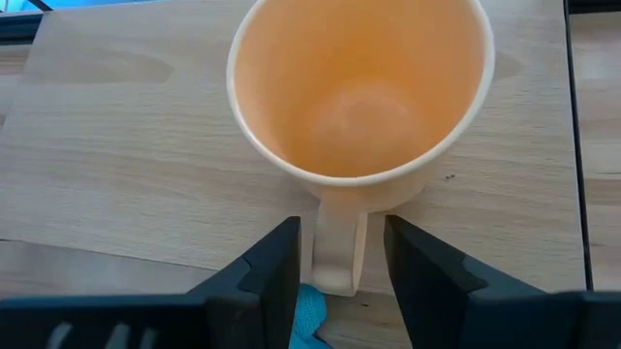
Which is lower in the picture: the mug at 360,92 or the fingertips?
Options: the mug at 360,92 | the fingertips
the fingertips
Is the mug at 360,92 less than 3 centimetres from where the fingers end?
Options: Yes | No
No
